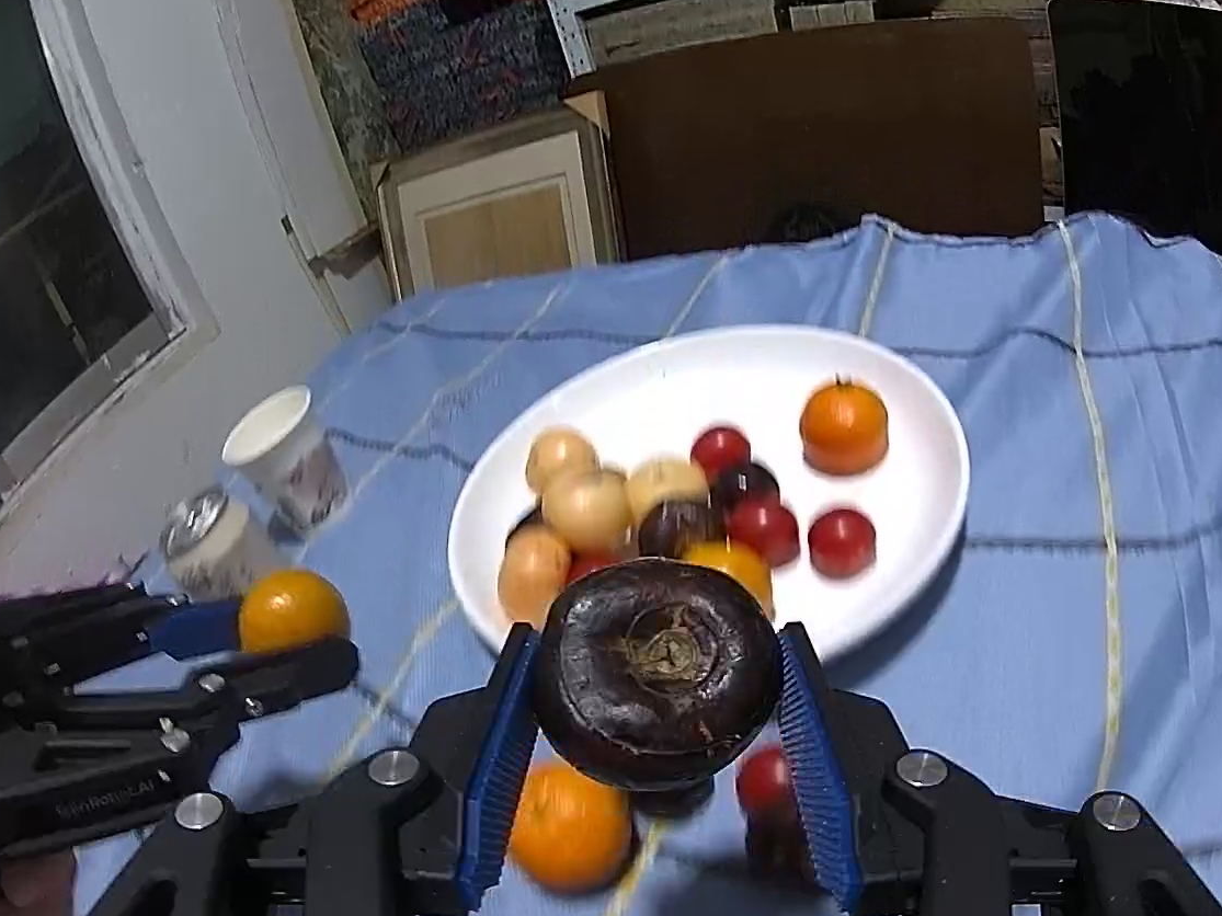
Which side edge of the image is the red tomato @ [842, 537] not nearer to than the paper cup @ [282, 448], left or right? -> left
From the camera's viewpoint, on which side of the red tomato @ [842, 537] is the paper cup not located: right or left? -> right
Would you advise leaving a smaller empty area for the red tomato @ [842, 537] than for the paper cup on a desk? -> yes
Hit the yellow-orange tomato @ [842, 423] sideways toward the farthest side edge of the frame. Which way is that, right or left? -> left
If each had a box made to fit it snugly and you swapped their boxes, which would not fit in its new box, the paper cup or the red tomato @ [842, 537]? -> the paper cup
